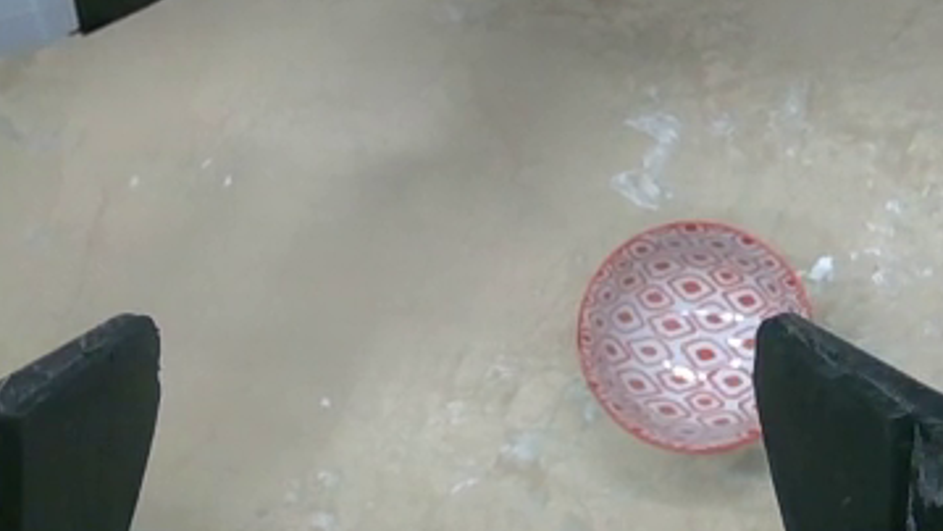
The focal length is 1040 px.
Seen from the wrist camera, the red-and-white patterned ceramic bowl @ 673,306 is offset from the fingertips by 11.5 centimetres to the right.
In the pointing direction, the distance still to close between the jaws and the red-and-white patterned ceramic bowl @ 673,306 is 23.4 centimetres.
